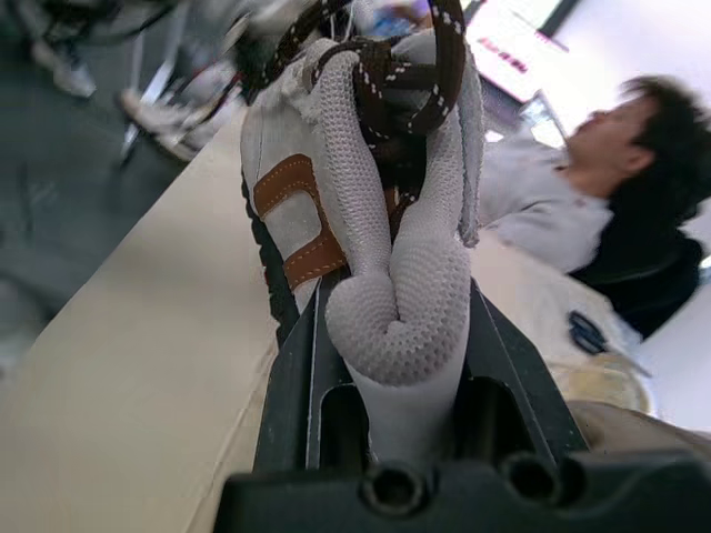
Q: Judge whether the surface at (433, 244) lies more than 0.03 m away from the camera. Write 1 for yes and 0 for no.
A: 1
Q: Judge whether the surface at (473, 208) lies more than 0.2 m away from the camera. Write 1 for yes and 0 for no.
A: 0
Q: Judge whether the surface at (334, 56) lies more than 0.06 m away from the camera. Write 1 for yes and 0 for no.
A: 1
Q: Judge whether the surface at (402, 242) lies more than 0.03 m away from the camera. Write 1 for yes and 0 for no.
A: 1
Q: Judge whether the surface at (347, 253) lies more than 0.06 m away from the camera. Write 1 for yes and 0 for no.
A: 1
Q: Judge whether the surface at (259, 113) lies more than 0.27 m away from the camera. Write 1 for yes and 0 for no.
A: 0
